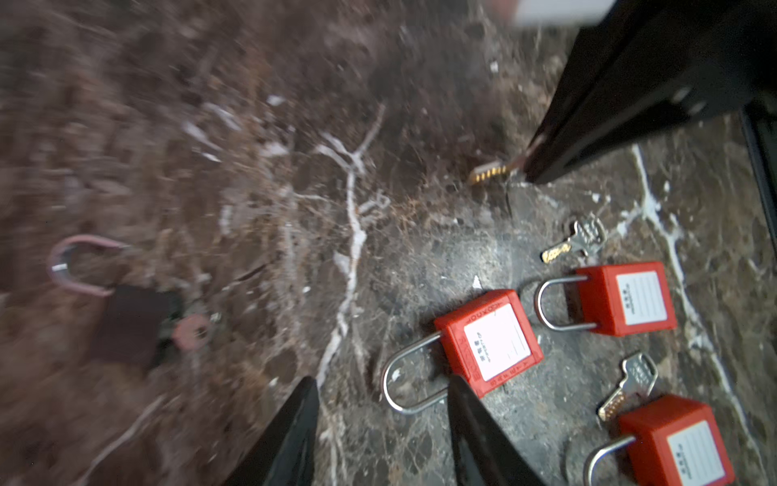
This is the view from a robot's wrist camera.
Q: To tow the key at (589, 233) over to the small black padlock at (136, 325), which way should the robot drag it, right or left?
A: left
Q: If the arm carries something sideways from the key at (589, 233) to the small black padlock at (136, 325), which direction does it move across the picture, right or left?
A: left
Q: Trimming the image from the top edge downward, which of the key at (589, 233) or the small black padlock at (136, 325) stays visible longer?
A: the small black padlock
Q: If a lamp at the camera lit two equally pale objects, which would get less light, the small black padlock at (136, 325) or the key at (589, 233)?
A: the key
